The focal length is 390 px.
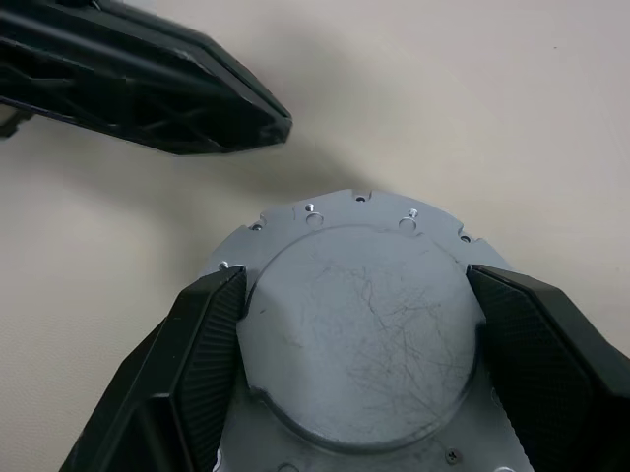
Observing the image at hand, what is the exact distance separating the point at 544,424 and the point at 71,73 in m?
0.114

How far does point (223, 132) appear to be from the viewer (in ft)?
0.321

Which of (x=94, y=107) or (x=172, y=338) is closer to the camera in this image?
(x=172, y=338)

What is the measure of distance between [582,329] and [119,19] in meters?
0.111

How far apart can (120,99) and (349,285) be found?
2.66 inches

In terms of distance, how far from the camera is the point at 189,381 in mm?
61

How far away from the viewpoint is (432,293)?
90 mm

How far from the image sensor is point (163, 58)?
8.5cm

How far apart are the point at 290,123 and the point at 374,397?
0.070 meters

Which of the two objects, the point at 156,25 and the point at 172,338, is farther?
the point at 156,25

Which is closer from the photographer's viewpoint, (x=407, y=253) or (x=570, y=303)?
(x=570, y=303)

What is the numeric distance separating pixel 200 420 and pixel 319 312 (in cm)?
3.4

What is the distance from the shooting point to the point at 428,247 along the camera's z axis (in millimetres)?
96

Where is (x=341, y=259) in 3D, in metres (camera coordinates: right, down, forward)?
(0.008, 0.006, 0.095)

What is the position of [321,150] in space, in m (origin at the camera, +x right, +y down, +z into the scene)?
(0.005, -0.035, 0.159)

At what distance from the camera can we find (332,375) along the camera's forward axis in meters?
0.080

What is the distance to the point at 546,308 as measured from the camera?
6.8 centimetres

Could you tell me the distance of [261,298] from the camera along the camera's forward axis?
9.1 cm

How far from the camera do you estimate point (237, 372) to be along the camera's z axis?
0.277 ft

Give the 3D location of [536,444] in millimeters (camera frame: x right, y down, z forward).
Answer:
(40, 37, 67)
